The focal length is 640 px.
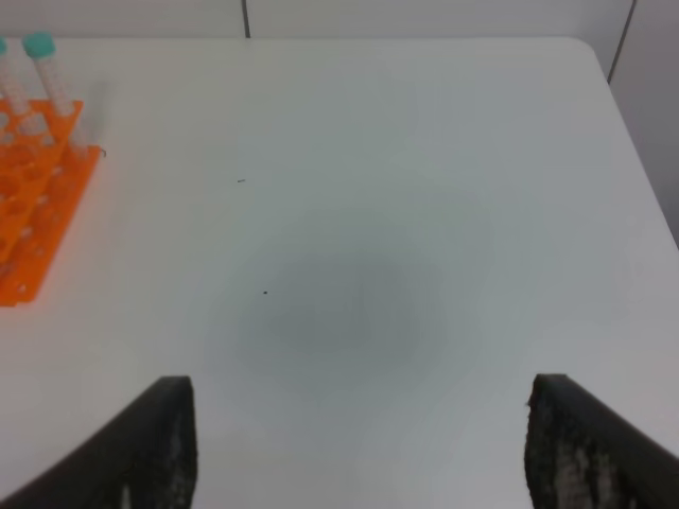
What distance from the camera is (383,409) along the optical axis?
1.335ft

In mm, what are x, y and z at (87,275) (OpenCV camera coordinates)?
(-187, 15, 478)

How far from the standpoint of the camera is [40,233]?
0.475 m

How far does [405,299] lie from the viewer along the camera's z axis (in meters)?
0.465

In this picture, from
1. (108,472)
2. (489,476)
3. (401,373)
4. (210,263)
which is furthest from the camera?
(210,263)

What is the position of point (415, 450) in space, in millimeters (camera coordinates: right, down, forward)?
(44, 117, 390)

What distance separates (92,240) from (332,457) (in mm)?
256

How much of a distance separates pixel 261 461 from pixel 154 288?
0.157 m

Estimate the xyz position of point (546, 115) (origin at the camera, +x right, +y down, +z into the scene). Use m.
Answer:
(0.192, -0.132, 0.610)

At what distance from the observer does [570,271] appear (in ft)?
1.586

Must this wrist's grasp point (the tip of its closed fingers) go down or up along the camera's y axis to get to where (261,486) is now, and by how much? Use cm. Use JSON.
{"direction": "down", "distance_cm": 10.3}

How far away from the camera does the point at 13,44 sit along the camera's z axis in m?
0.683

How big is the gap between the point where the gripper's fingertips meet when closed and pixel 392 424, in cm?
29.1

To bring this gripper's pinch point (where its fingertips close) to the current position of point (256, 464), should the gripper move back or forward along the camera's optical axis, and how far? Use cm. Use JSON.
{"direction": "forward", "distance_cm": 26.3}

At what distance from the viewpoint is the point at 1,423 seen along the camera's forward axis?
0.400 m

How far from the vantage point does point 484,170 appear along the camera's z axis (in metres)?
0.558

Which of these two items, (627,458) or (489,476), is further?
(489,476)

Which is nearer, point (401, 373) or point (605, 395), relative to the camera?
point (605, 395)

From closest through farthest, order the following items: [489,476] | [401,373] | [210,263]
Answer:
[489,476] → [401,373] → [210,263]

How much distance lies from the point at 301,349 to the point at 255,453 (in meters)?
0.077

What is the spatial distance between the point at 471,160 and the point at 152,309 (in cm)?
29.6

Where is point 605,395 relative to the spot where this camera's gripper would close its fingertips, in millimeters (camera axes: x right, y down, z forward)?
(44, -5, -6)

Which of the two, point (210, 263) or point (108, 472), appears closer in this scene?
point (108, 472)

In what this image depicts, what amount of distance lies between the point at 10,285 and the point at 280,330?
0.191m

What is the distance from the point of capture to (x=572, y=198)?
1.756ft

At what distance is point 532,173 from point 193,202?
28.6cm

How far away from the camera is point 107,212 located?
1.709 ft
